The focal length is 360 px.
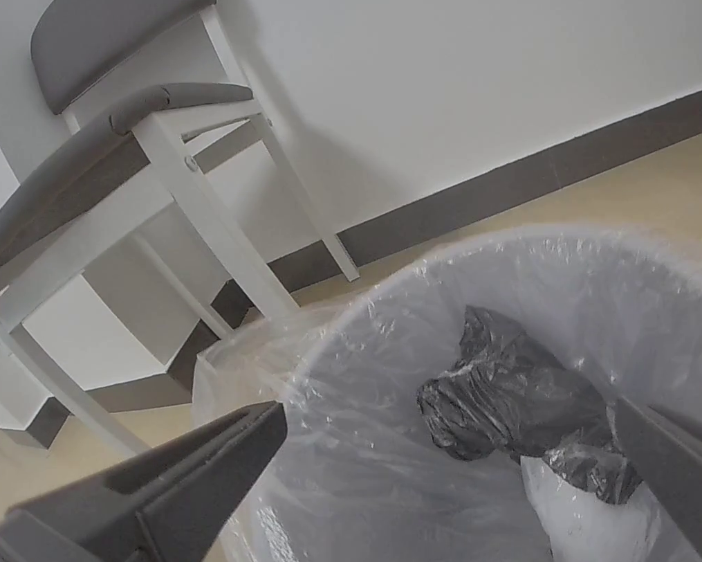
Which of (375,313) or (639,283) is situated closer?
(639,283)

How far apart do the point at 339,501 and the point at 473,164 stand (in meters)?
0.609

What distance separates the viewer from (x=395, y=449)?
0.721 feet

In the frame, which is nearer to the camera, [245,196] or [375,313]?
[375,313]

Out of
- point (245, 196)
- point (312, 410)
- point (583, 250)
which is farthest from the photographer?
point (245, 196)

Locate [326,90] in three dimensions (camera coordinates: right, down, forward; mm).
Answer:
(-57, -339, 600)

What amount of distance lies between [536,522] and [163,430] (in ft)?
2.516

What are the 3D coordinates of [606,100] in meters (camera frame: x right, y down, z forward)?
(0.458, -0.327, 0.490)

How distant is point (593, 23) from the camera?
41.7 cm

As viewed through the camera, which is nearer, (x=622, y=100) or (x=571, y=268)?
(x=571, y=268)

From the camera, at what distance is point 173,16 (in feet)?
1.614

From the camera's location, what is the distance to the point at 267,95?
0.626m

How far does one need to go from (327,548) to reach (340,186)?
25.25 inches

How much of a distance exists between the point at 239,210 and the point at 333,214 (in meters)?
0.210

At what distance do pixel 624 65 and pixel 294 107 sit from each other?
2.061ft

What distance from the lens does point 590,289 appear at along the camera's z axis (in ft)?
0.556

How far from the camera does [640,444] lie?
0.068 metres

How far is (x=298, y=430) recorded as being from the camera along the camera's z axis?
7.60 inches

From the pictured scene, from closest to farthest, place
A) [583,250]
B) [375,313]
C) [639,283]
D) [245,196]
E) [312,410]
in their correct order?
[639,283] < [583,250] < [312,410] < [375,313] < [245,196]

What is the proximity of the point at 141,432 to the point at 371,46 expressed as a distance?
93.2cm

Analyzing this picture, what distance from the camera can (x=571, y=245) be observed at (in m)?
0.170

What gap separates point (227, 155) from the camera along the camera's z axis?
2.033ft

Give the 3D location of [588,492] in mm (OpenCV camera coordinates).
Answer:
(123, 124, 157)
